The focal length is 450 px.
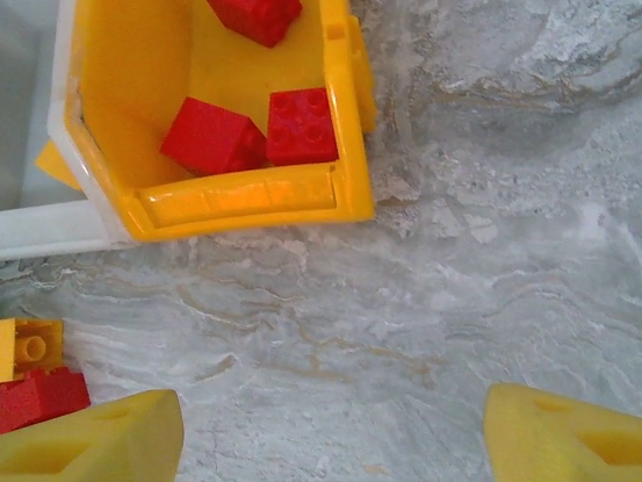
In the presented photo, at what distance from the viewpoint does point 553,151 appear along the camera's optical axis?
0.683 feet

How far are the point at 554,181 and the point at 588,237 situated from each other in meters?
0.029

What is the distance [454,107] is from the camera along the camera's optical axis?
0.226m

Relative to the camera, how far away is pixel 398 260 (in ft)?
0.715

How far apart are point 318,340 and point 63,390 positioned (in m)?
0.137

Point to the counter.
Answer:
[477,250]

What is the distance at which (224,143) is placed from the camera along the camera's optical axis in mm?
217

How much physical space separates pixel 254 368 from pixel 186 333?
43 mm

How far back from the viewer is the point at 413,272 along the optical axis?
215 mm

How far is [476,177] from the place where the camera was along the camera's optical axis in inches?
8.49

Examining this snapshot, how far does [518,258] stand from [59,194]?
26.6 cm

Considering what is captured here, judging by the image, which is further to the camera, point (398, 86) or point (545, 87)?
point (398, 86)

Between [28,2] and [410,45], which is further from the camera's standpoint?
[28,2]

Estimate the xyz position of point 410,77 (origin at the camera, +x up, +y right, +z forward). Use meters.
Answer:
(0.086, 0.047, 0.236)

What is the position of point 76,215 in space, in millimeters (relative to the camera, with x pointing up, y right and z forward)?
(13, -121, 224)

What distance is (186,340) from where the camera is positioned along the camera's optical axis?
0.240m

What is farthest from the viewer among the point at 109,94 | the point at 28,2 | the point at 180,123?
the point at 28,2

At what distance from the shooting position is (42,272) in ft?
0.908
